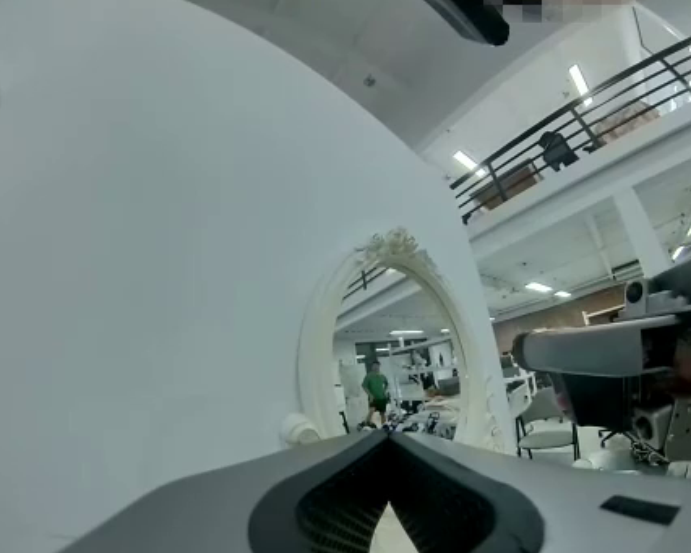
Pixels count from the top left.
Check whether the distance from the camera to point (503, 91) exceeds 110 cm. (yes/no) Yes
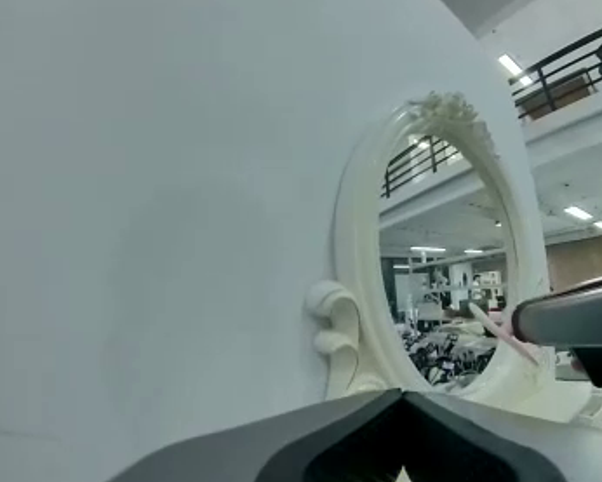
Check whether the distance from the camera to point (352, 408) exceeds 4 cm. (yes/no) Yes
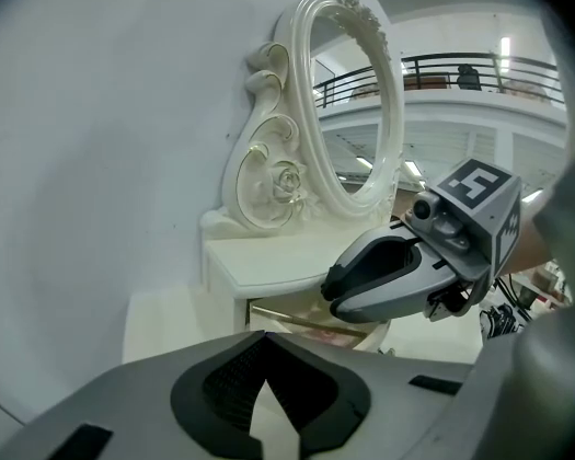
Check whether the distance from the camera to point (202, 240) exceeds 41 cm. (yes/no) No
